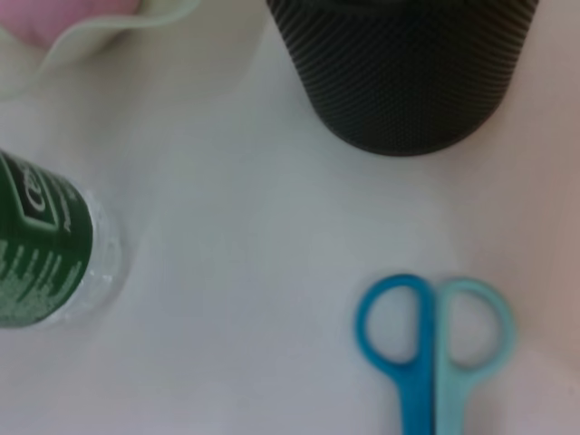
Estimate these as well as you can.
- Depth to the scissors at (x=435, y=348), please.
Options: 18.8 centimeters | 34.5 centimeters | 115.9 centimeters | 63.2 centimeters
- 18.8 centimeters
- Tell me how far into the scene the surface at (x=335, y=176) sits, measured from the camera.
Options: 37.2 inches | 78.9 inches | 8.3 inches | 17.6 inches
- 8.3 inches
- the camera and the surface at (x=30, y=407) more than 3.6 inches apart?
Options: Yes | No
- Yes
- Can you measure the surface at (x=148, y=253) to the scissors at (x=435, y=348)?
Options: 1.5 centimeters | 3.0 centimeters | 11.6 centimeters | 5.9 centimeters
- 11.6 centimeters
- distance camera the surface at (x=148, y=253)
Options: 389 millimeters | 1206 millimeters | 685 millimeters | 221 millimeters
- 221 millimeters
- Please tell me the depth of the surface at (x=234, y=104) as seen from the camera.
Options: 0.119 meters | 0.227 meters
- 0.227 meters
